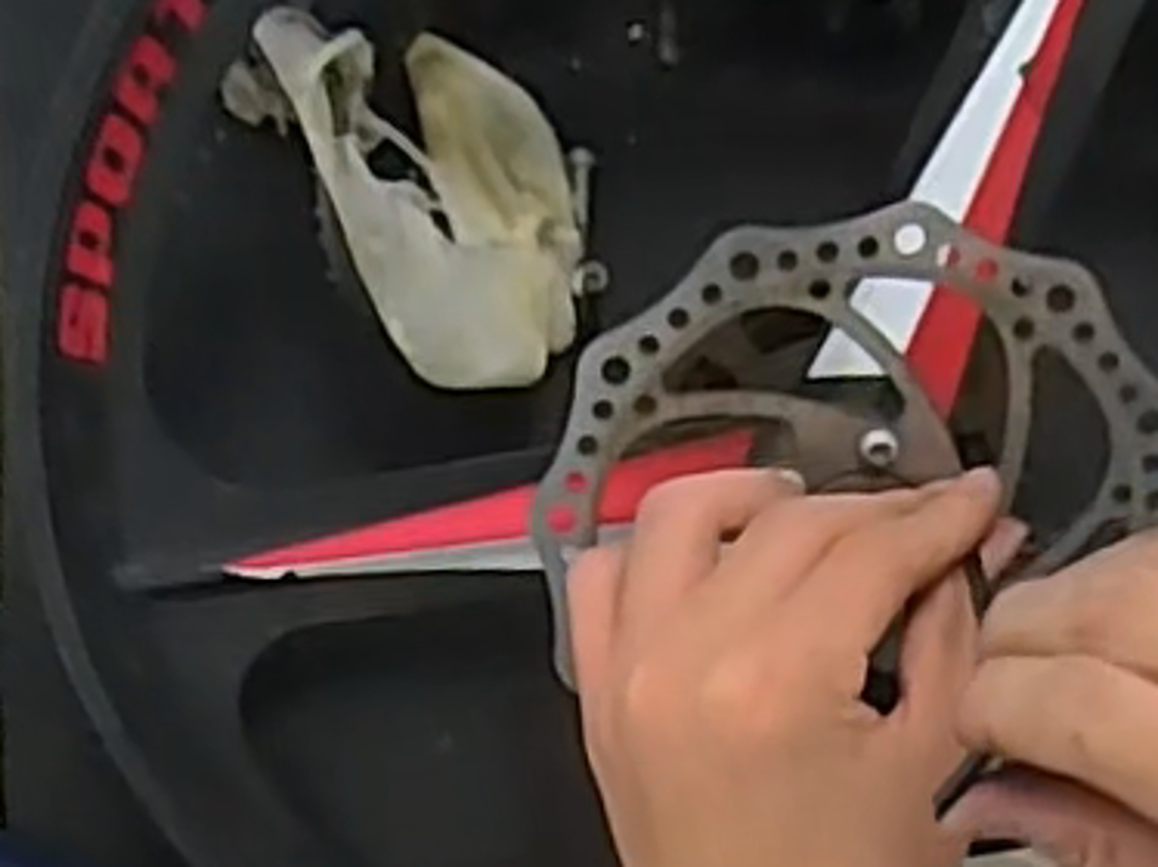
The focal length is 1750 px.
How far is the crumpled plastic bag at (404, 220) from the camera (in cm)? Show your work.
Opposite edges: (300, 10), (489, 391)
True size ≈ 12.0 cm
Size in the image = √((489 - 300)² + (391 - 10)²) = 425 px
Depth = focal length × true size / size in the image = 1750 × 12.0 / 425 = 49.4 cm
